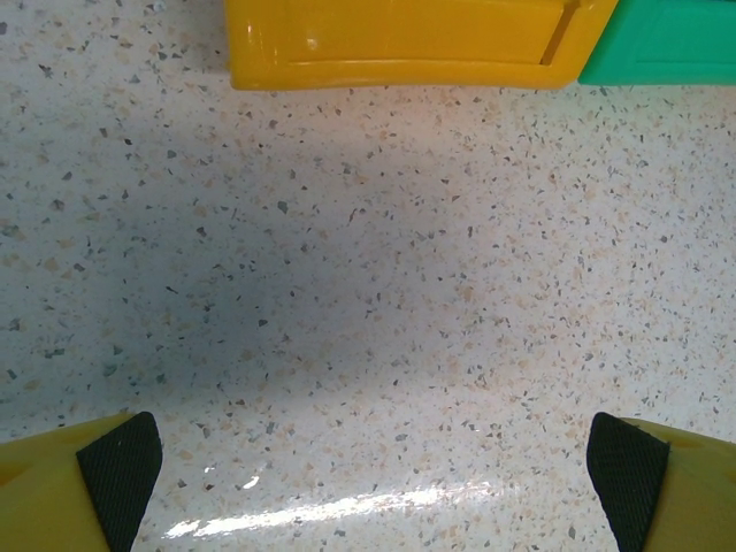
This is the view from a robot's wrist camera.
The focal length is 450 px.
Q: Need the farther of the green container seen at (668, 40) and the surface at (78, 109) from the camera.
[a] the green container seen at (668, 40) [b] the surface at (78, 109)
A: a
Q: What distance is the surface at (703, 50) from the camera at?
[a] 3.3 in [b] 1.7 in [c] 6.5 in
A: c
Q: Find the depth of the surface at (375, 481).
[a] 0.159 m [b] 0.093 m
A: a
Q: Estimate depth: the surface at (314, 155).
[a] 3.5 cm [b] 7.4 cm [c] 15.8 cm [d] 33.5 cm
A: c
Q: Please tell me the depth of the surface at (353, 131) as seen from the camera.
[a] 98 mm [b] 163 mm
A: b
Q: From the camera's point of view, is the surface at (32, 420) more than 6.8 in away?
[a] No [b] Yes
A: a
